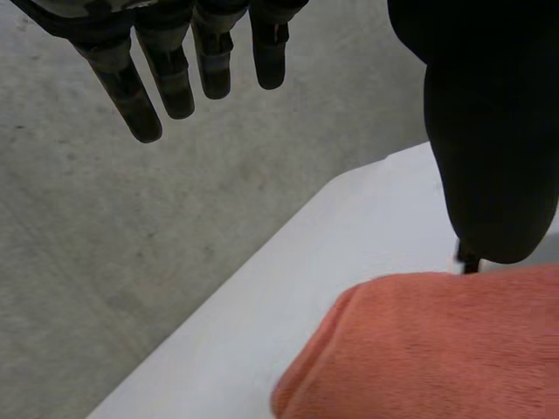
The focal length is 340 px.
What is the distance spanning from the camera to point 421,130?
1.336 metres

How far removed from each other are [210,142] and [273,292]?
1.238 feet

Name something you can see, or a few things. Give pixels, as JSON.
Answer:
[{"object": "towel", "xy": [437, 350]}]

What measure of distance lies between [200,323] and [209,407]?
0.228 meters

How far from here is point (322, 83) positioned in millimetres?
1009

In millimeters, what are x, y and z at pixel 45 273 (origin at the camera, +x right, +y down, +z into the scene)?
(-364, 95, 528)

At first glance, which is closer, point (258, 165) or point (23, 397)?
point (23, 397)

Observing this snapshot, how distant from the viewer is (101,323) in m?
0.564

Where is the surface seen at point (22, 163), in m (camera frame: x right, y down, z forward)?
(-0.403, -0.076, 0.531)

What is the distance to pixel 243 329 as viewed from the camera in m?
0.481

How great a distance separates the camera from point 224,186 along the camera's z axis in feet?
2.453

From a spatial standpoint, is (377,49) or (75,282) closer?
(75,282)

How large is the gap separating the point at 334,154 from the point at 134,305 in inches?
25.84

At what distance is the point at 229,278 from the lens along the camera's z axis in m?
0.720

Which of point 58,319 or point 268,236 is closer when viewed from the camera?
point 58,319

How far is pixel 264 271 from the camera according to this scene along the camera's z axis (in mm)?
630

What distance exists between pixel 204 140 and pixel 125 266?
30.5 centimetres

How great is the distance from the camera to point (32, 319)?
1.672ft
